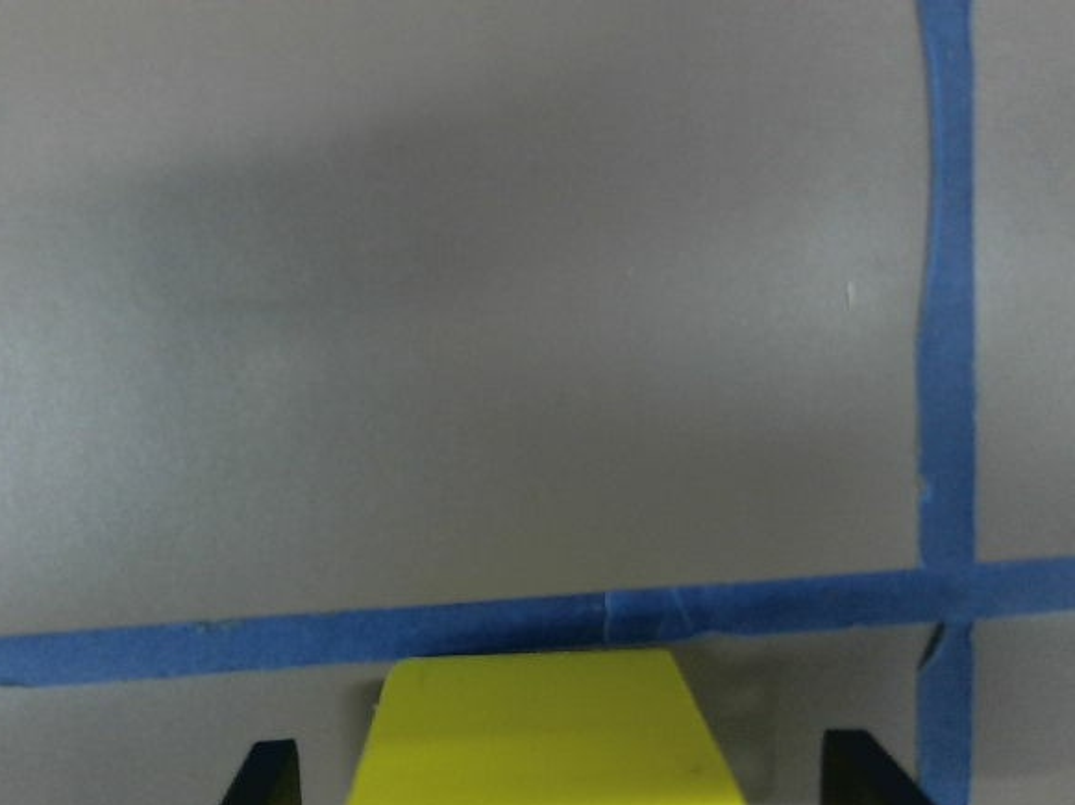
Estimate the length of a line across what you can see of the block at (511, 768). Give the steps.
Physical span ≈ 5.0 cm
Edge pixels: (359, 768), (728, 768)
Apparent span = 728 - 359 = 369 px
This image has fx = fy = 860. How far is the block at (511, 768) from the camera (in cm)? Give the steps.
Depth = focal length * physical span / apparent span = 860 * 5.0 / 369 = 11.7 cm
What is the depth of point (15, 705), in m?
0.156
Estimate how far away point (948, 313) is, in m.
0.147
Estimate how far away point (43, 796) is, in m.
0.158
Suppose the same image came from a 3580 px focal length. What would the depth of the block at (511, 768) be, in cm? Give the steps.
Depth = focal length * physical span / apparent span = 3580 * 5.0 / 369 = 48.5 cm
